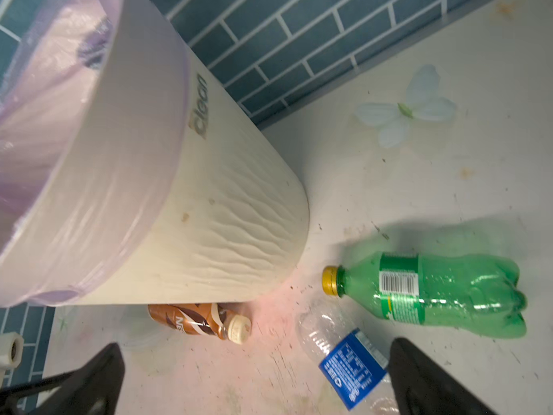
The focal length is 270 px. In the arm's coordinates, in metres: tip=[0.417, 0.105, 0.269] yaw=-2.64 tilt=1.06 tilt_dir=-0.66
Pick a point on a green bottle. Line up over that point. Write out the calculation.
Green bottle: pixel (444, 294)
Going straight down, the gripper lands at: (392, 347)
Offset right in the image ≈ 0.060 m
Offset up in the image ≈ 0.037 m
Image right, in the arm's axes = (cos(yaw), sin(yaw)) = (cos(-2.64), sin(-2.64)) = (-0.877, -0.481)
Image up, in the arm's axes = (-sin(yaw), cos(yaw)) = (0.481, -0.877)
Move = offset right × image right + offset up × image up = 0.060 × (-0.877, -0.481) + 0.037 × (0.481, -0.877) = (-0.035, -0.061) m
New position = tip + move = (0.417, 0.105) + (-0.035, -0.061) = (0.382, 0.044) m
Length of the move = √((-0.035)² + (-0.061)²) = 0.070 m
Lined up to begin with (within 0.02 m)? 0.070 ≥ 0.02, so no
